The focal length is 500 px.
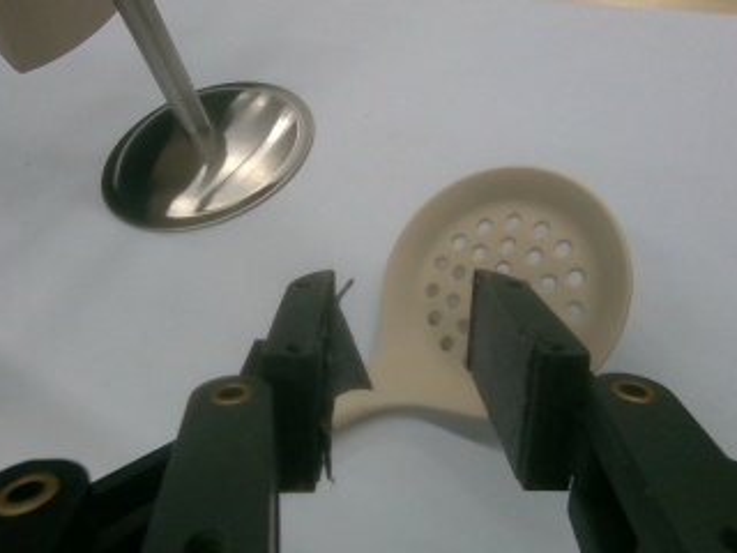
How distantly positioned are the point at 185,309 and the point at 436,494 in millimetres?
155

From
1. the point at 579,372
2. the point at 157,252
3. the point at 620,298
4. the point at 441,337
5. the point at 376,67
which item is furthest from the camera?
the point at 376,67

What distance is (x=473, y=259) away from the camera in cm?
21.5

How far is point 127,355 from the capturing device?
249mm

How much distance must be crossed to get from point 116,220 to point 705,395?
32.1 cm

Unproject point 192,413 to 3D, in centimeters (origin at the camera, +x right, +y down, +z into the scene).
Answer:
(-2.4, 1.8, 6.6)

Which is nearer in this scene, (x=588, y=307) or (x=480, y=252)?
(x=588, y=307)

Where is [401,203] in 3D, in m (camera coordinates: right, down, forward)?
(0.018, -0.040, 0.280)

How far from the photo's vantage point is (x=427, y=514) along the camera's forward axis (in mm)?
187

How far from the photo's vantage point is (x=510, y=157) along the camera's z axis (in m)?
0.29

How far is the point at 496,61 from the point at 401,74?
65 millimetres

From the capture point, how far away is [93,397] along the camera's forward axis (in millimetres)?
238

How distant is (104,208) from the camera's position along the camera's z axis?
317 millimetres

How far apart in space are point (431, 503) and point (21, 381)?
0.697 ft

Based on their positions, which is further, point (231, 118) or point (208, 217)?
point (231, 118)

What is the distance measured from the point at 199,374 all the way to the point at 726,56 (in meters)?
0.36

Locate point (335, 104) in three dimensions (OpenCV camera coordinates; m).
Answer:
(-0.023, -0.117, 0.341)

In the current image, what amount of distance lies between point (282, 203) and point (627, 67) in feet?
0.76

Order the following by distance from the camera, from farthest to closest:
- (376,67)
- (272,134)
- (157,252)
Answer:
1. (376,67)
2. (272,134)
3. (157,252)

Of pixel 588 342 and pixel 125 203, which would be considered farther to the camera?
pixel 125 203

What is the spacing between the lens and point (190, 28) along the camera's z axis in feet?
1.45

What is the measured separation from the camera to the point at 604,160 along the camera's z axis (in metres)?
0.28

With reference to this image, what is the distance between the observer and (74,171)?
34.4 cm
